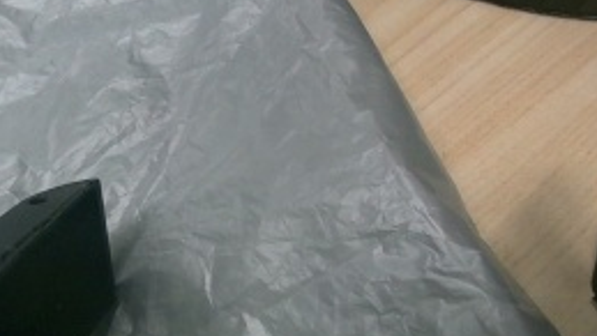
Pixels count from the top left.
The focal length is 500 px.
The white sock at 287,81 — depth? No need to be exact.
no white sock in this image
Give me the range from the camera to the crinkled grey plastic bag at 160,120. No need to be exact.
0.12 metres
